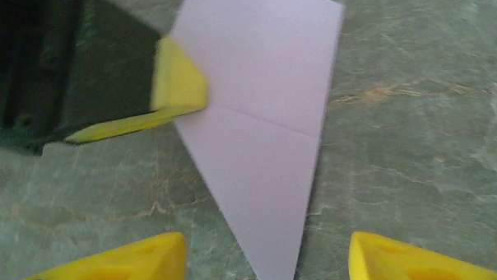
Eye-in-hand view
**Question:** Check the wrist cam and decide if the hand goes up or down to aim at the paper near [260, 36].
**Answer:** up

**Question:** Given the gripper's current pointing direction, how far ahead of the fingertips is the paper, in millimeters?
**Answer:** 139 mm

**Question:** Determine the left-right offset of the paper from the fingertips. [millimeters]
**Answer:** left by 4 mm

